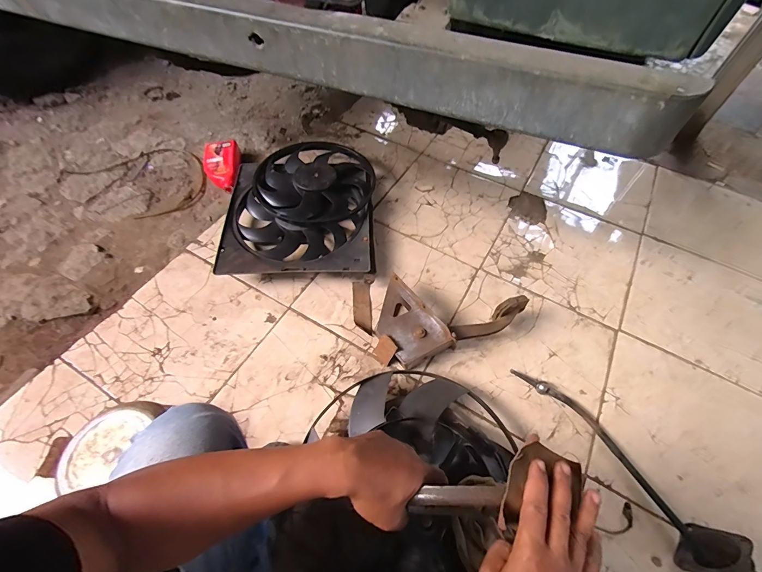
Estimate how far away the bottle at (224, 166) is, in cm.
114.8
